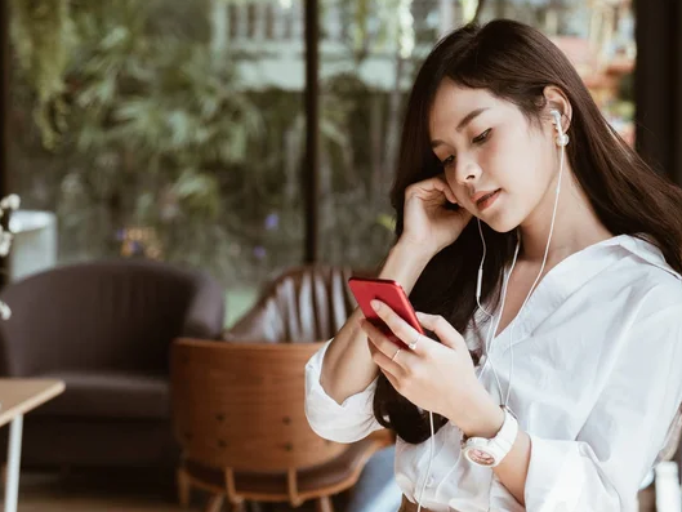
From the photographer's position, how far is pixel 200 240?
515cm

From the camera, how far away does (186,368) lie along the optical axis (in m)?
3.30

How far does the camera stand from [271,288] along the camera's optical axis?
4.49 metres

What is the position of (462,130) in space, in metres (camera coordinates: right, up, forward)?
(0.18, 0.19, 1.50)

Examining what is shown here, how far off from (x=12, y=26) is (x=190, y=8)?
0.94 meters

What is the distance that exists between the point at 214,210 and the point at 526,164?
3.77 m

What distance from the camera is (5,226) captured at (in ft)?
16.5

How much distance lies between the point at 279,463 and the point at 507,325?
184 centimetres

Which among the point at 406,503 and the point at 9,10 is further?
the point at 9,10

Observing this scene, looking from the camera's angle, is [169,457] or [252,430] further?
[169,457]

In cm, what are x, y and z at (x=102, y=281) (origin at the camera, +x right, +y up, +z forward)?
(-117, -13, 486)

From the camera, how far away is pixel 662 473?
3.29m

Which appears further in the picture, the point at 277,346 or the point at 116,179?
the point at 116,179

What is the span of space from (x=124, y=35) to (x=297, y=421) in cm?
269

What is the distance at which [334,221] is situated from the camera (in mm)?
5109

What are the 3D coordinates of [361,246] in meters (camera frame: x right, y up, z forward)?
(0.11, 0.05, 5.09)

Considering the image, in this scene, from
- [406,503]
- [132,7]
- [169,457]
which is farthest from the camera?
[132,7]

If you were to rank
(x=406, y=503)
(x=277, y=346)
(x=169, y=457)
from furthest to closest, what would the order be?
(x=169, y=457)
(x=277, y=346)
(x=406, y=503)

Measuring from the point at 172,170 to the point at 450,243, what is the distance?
3.57 metres

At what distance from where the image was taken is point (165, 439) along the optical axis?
425 centimetres

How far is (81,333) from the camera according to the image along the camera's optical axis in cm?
480

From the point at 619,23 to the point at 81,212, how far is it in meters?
2.86

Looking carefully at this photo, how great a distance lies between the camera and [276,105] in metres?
5.09
